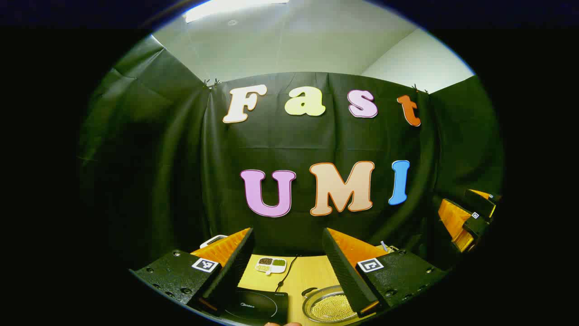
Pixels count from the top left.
- closest to lens, the point at (324, 64) or the point at (178, 118): the point at (178, 118)
- the point at (265, 185) camera range: 773 mm
- nearer item, the point at (252, 64) vs the point at (289, 152): the point at (289, 152)
- distance between the point at (178, 118) and the point at (252, 64): 1289 mm
- distance between the point at (289, 152) and the point at (265, 185): 239 mm
